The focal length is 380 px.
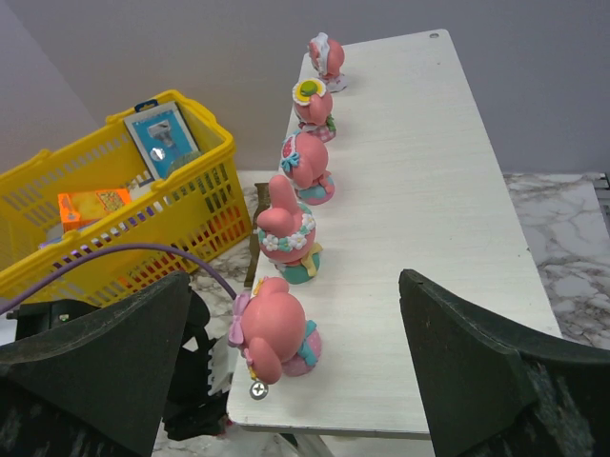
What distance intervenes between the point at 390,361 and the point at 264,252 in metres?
0.105

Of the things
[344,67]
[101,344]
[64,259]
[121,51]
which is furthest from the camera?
[121,51]

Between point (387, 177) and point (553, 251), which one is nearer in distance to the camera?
point (387, 177)

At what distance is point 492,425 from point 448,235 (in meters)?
0.218

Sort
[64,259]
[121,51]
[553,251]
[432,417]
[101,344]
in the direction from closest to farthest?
[101,344] < [432,417] < [64,259] < [553,251] < [121,51]

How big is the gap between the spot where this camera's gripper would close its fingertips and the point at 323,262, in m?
0.139

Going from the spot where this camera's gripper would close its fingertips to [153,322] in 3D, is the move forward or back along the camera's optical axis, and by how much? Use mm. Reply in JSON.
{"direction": "back", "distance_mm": 36}

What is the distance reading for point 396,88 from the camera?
428 mm

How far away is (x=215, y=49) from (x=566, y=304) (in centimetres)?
77.9

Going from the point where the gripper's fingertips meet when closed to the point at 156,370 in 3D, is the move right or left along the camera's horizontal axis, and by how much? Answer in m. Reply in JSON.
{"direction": "left", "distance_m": 0.041}

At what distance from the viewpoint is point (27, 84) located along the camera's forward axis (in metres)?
0.813

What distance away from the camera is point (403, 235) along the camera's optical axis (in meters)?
0.287

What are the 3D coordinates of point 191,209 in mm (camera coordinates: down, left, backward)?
(-37, 209, -670)

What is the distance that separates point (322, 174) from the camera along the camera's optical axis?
1.057 ft

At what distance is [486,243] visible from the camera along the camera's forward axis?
26.6 cm

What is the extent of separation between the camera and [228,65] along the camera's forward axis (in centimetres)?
77.1

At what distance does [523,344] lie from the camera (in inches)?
2.90

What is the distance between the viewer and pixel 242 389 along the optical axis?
0.767 ft

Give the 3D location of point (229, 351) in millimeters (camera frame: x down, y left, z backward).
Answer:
(147, 95, -452)

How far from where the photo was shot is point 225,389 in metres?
0.439

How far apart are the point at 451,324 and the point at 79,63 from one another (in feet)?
3.377

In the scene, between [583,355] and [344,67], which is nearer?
[583,355]

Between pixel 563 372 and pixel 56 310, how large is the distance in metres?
0.417

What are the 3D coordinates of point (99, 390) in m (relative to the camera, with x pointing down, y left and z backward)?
(0.037, 0.048, -0.085)

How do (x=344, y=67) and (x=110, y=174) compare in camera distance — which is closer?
(x=344, y=67)

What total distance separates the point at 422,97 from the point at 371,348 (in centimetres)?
29.0

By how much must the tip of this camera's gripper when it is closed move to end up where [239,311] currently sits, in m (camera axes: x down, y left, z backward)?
(0.026, 0.032, -0.060)
